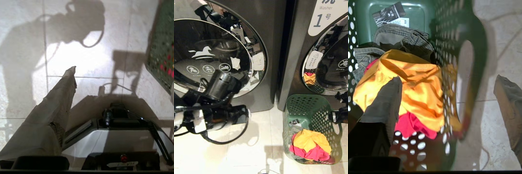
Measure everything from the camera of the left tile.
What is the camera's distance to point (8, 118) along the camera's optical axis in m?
0.789

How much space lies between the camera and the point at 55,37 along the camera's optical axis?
2.266 ft

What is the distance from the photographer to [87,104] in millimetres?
783

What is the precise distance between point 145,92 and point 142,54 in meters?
0.196

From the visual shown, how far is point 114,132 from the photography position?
0.532 m

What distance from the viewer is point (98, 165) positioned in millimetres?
565

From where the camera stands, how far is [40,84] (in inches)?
29.37

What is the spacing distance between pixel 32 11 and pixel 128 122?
22.41 inches

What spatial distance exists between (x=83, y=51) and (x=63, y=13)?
0.170 metres

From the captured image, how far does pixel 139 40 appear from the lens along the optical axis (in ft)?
2.332

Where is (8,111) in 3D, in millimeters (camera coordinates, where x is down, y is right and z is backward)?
(112, -354, -778)

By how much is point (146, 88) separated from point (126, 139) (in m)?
0.335

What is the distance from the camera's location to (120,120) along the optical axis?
563 mm

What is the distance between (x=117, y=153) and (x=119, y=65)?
1.280ft

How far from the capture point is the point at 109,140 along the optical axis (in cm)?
54.1

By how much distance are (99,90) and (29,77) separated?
12.45 inches

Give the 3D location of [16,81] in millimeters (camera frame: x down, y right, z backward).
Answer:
(-26, -303, -737)

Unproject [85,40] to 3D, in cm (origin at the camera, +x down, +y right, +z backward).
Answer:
(-20.3, -0.6, -69.8)
